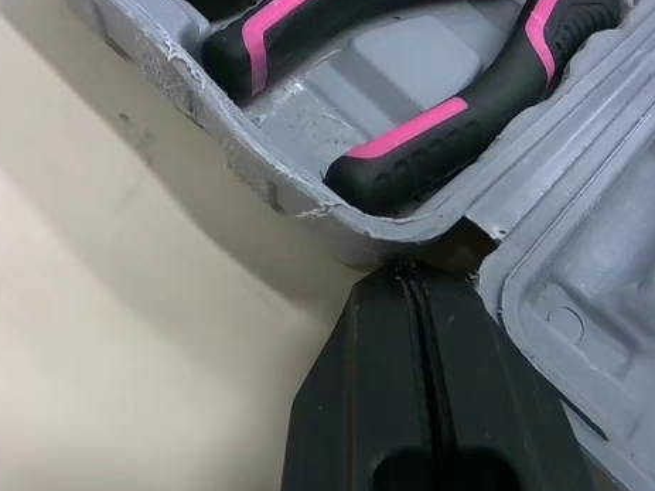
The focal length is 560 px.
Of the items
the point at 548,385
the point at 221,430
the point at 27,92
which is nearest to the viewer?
the point at 548,385

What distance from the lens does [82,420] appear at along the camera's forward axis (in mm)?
90

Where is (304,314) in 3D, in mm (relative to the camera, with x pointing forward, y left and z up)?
(101, 4, -13)

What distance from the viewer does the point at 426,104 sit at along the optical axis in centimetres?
12.2

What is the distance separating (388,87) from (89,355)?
3.17 inches

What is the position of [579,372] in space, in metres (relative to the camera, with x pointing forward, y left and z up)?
(0.089, -0.041, -0.021)

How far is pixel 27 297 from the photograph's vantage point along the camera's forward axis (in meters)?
0.10

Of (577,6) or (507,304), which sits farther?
(577,6)

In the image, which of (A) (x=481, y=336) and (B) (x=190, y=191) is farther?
(B) (x=190, y=191)

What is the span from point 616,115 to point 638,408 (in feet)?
0.20

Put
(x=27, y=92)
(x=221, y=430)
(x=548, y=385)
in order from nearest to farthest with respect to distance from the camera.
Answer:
(x=548, y=385) < (x=221, y=430) < (x=27, y=92)

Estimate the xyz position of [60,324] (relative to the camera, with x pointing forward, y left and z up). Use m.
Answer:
(0.096, 0.045, -0.013)

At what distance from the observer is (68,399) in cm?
9.1

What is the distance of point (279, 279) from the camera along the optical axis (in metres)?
0.10

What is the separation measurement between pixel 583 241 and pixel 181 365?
0.08 meters

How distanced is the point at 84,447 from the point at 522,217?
8.1 centimetres

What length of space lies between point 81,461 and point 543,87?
113 mm

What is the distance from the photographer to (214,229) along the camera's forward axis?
10.7 cm

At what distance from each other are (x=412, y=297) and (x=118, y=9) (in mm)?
72

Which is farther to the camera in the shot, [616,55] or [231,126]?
[616,55]

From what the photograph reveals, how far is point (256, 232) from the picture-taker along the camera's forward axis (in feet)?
0.35

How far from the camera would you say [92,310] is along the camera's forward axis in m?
0.10

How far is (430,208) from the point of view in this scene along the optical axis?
0.306ft
